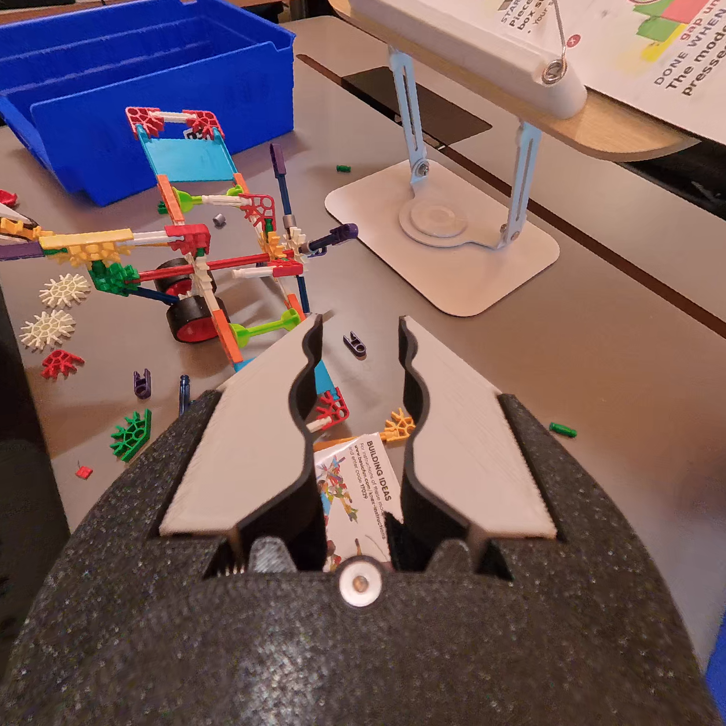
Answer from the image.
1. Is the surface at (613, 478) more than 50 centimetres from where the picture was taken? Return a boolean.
False
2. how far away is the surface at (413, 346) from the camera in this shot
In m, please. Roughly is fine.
0.12 metres
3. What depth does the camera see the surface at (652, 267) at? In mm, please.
360 millimetres
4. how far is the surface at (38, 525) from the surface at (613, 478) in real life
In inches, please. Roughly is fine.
14 inches
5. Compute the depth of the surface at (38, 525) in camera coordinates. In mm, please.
209 millimetres
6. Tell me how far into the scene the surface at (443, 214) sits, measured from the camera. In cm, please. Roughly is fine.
38 centimetres
